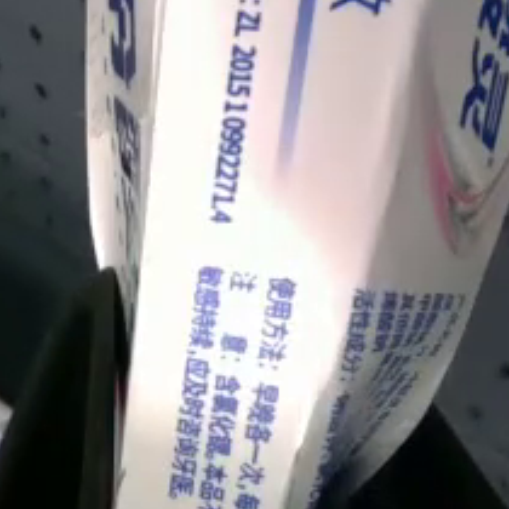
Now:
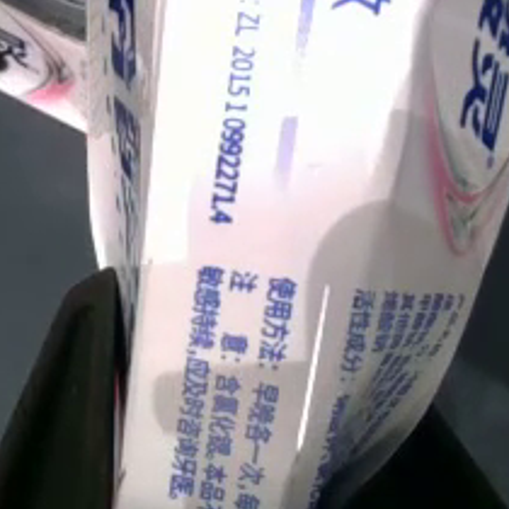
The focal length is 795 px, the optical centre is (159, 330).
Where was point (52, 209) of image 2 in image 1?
out of view
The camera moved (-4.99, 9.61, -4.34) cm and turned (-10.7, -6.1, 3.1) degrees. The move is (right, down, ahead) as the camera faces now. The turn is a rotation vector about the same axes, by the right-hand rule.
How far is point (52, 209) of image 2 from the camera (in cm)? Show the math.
Match in image 1: out of view, so can't triangulate
Depth ≈ 35.7 cm
